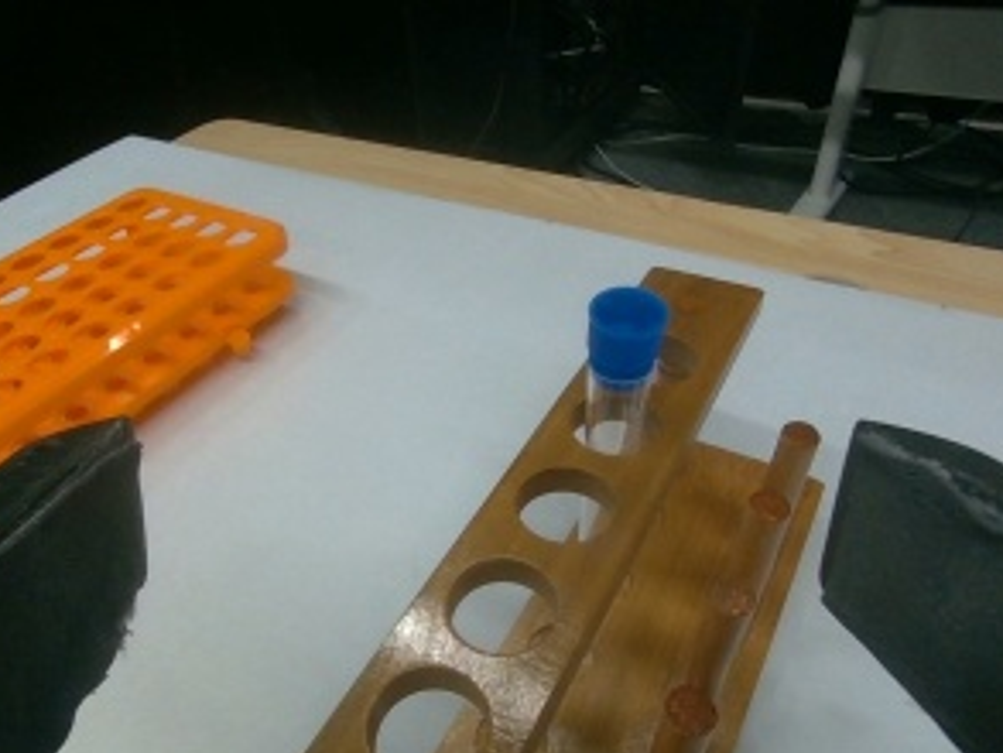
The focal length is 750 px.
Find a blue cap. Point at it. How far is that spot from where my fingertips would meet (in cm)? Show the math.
Where the fingertips would meet: at (464, 453), depth ≈ 11.2 cm
Blue cap: at (628, 309), depth ≈ 16.0 cm
Ahead = object depth - fingertip depth = 16.0 - 11.2 = 4.8 cm
Right of the fingertips ≈ 3.9 cm
Down from the fingertips ≈ -2.8 cm
Total distance = sqrt(ahead^2 + right^2 + down^2) = sqrt(4.8^2 + 3.9^2 + (-2.8)^2) = 6.8 cm
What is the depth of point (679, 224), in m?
0.46
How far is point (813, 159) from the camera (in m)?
1.79
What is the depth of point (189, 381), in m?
0.37
